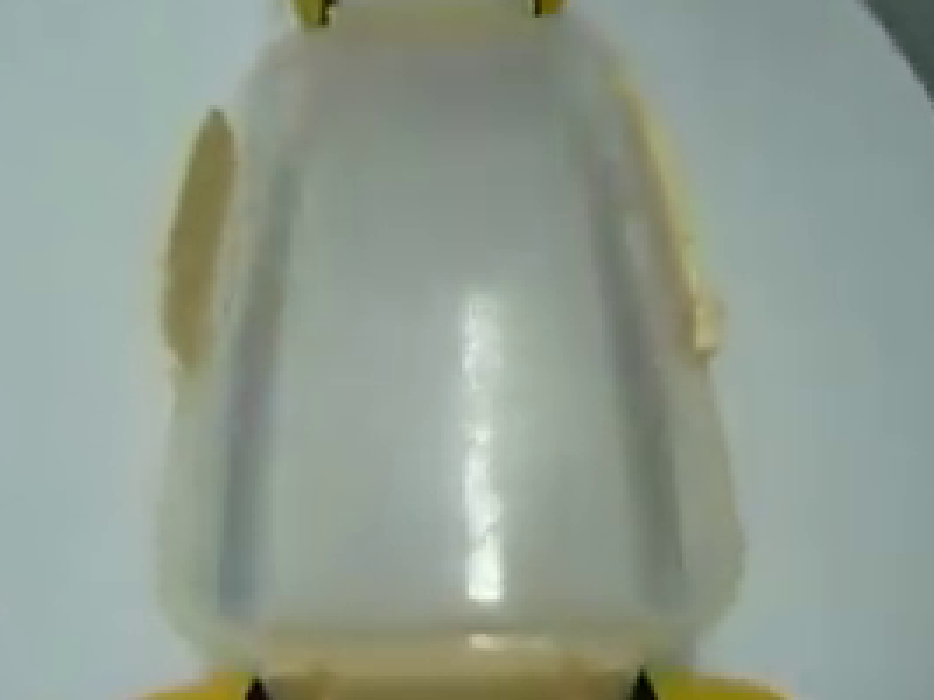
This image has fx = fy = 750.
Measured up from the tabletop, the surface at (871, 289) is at 0 millimeters.
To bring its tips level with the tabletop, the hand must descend 37 millimeters.
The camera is 169 millimeters above the tabletop.
